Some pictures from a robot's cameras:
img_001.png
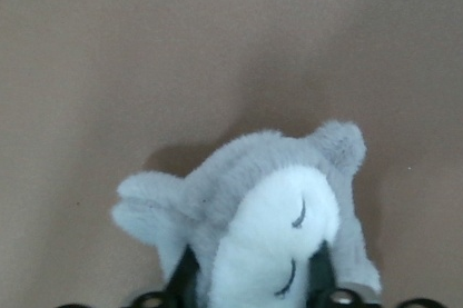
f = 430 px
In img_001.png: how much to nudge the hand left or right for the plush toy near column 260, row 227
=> 0.3 cm to the right
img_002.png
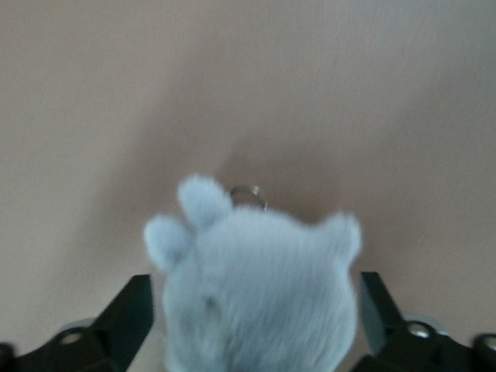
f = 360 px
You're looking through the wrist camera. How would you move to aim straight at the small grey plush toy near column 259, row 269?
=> 0.2 cm to the right, 1.3 cm up
